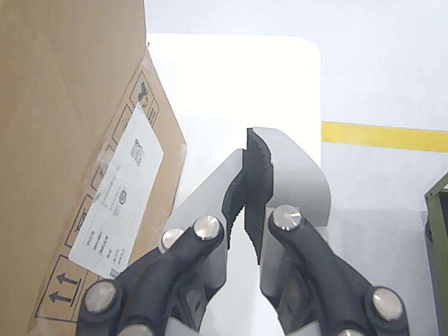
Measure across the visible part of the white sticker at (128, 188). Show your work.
True size ≈ 12.6 cm
Edges: (92, 271), (153, 132)
Size in the image = √((153 - 92)² + (271 - 132)²) = 152 px
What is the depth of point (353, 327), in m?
0.064
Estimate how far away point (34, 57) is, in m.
0.108
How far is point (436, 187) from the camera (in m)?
0.803
